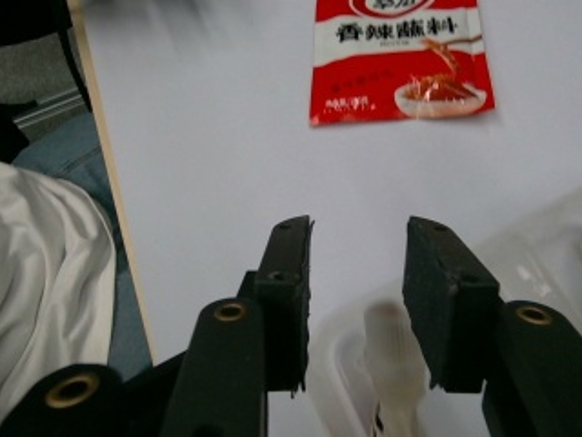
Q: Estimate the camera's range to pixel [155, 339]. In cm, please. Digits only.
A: 30.3
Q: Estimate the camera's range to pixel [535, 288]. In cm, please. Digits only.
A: 26.3
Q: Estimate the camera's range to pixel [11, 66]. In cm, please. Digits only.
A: 140.8
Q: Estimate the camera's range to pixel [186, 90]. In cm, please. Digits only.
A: 39.8
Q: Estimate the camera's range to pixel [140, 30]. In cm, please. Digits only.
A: 44.7
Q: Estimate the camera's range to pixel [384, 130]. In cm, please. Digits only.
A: 33.7
